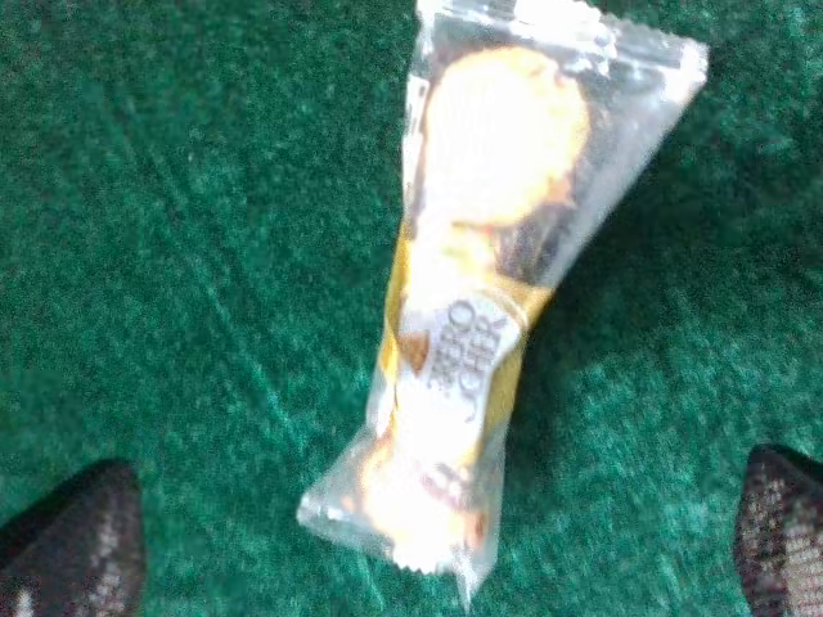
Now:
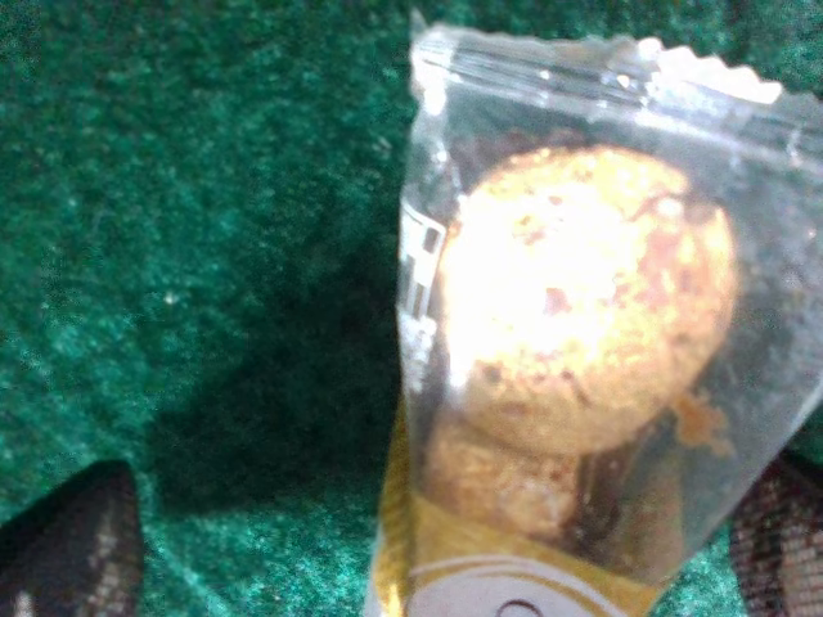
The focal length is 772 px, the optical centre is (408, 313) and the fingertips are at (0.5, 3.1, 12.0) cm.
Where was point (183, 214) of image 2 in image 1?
[280, 99]
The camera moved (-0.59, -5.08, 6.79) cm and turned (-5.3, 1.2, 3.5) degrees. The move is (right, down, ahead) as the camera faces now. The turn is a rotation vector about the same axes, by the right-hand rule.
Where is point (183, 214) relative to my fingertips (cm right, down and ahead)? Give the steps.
In image 1: (280, 99)
Lens distortion: small
Corrected for the turn = (280, 99) rotated by (5.3, -1.2, -3.5) degrees = (244, 28)
Disparity in y = 28 - 214 = -186 px
Pixels from centre = 28 - 313 = -285 px
Depth = (focal length * move down - pixels from centre * move ahead) / disparity = (772 * (-5.08) - (-285) * 6.79) / (-186) = (-3921.76 - (-1935.15)) / (-186) = -1986.61 / (-186) = 10.7 cm
Right of the camera = (x - centre x) * depth / focal length = (183 - 408) * 10.7 / 772 = -3.1 cm
Down from the camera = (y - centre y) * depth / focal length = (214 - 313) * 10.7 / 772 = -1.4 cm
From the fingertips = (right, down, depth) - fingertips = (-3.1, -1.4, 10.7) - (0.5, 3.1, 12.0) = (-3.6, -4.5, -1.3) cm
Is that point where the fingertips would close? no
